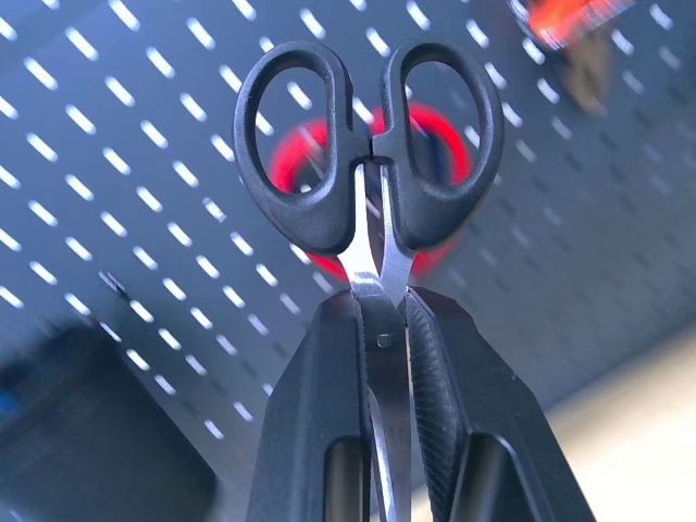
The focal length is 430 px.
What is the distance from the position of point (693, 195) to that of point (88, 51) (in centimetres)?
32.3

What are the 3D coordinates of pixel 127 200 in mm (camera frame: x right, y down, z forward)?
(-103, -29, 199)

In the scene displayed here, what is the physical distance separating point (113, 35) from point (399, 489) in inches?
7.88

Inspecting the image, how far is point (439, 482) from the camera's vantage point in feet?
0.220

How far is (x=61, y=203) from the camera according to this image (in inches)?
7.73

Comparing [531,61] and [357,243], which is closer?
[357,243]

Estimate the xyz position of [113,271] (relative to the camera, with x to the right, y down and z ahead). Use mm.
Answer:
(-116, 4, 210)

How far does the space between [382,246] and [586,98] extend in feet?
0.590

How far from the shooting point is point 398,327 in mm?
97

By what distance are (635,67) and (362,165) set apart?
0.196 metres

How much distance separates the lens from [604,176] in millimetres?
233

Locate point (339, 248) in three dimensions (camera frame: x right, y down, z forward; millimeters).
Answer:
(-2, -3, 95)

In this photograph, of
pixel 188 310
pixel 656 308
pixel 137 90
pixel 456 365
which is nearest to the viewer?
pixel 456 365

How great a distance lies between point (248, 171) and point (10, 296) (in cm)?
18.9

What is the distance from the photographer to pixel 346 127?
0.093 metres

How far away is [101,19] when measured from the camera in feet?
0.573

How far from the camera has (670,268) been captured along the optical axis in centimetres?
26.9

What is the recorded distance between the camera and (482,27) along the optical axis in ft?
0.627

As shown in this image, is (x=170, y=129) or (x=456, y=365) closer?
(x=456, y=365)

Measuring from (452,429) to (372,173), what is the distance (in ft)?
0.189

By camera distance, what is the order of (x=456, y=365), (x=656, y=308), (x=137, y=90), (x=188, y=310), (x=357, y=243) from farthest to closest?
(x=656, y=308) > (x=188, y=310) > (x=137, y=90) > (x=357, y=243) > (x=456, y=365)

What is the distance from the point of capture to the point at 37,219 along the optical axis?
19.7 centimetres

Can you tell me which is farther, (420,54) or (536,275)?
(536,275)
